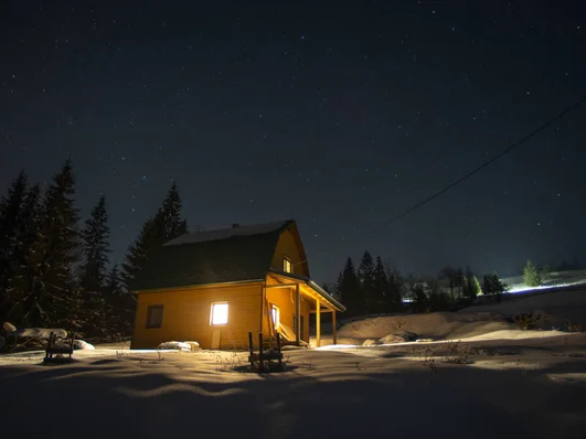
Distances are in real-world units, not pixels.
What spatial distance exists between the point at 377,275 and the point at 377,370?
64655 millimetres

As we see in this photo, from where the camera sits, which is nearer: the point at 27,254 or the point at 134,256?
the point at 27,254

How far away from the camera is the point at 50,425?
14.4 feet

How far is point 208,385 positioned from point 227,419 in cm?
120

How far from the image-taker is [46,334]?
17250 millimetres

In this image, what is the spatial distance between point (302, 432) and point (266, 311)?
13.8 m

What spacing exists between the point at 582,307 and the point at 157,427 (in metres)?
32.8

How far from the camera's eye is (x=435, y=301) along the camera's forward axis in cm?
4635

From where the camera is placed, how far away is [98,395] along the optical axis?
16.5 feet

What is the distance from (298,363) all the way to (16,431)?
487 cm

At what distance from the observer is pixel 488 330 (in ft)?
73.5

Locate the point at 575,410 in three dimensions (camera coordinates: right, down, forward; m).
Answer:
(3.06, 2.08, 4.06)

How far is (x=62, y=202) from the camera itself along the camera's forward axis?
2817cm

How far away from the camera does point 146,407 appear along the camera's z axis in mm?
4591

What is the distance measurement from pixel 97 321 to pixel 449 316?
32.0 m

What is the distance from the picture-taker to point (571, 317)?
23.3 metres

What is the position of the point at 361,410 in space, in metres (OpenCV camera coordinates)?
(0.80, 2.26, 4.37)

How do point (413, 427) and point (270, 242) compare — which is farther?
point (270, 242)

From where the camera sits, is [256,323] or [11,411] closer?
[11,411]

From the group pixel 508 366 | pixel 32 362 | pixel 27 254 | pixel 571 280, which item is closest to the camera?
pixel 508 366

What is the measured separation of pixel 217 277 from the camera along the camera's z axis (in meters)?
17.9

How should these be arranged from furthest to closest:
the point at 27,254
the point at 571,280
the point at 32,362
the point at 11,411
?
the point at 571,280 → the point at 27,254 → the point at 32,362 → the point at 11,411

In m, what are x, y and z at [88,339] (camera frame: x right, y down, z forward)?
(-17.96, 10.55, 32.14)
